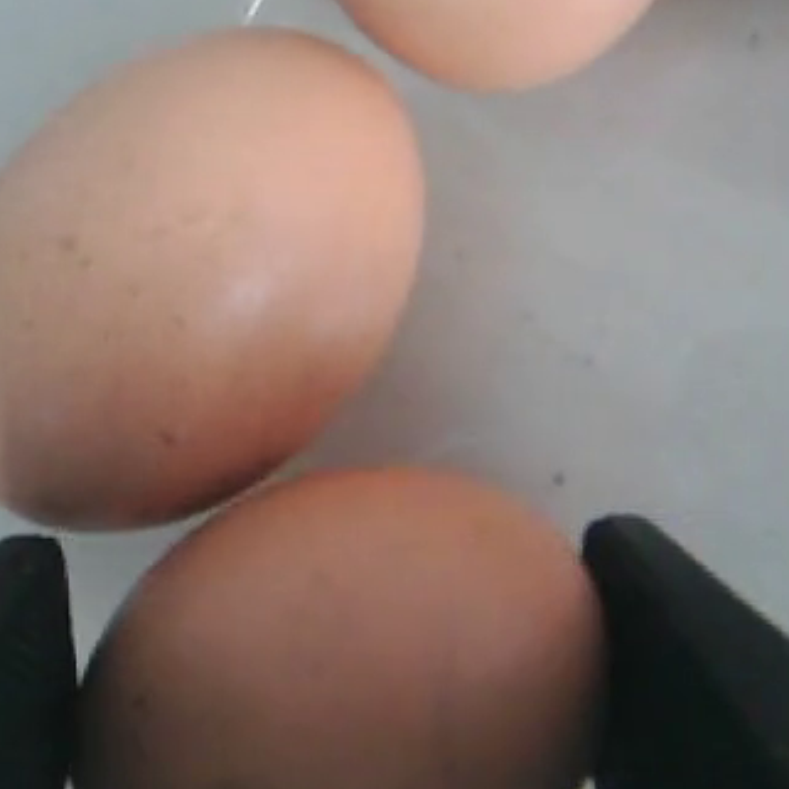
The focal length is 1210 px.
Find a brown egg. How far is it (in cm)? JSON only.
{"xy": [340, 699], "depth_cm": 8.8}
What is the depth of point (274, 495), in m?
0.11
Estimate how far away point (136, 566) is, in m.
0.11
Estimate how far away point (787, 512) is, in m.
0.12
